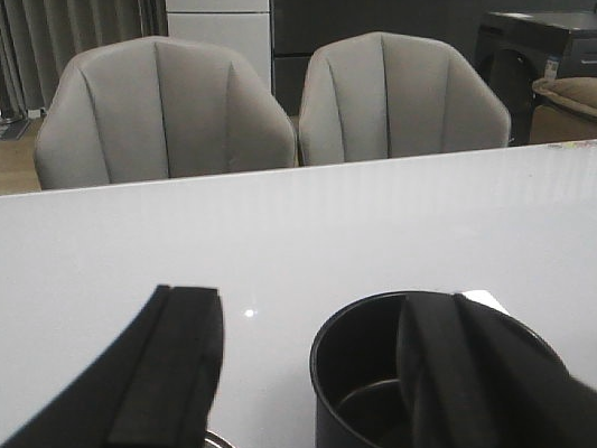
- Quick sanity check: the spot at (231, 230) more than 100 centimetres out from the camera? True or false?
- false
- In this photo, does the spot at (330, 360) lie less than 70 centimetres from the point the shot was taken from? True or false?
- true
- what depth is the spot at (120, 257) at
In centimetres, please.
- 66.8 centimetres
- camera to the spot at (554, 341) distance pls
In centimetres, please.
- 52.6 centimetres
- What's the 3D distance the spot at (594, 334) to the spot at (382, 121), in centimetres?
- 80.3 centimetres
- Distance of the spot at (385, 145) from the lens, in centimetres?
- 126.7 centimetres
